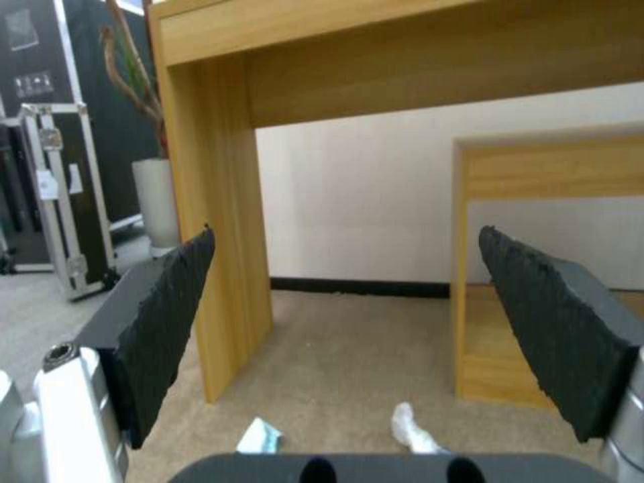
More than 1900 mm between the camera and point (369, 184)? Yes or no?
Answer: no
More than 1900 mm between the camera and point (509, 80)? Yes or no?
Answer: no
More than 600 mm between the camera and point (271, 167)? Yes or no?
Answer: yes
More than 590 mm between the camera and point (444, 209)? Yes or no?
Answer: yes
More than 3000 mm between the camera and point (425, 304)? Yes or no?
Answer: no
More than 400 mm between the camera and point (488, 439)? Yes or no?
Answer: yes
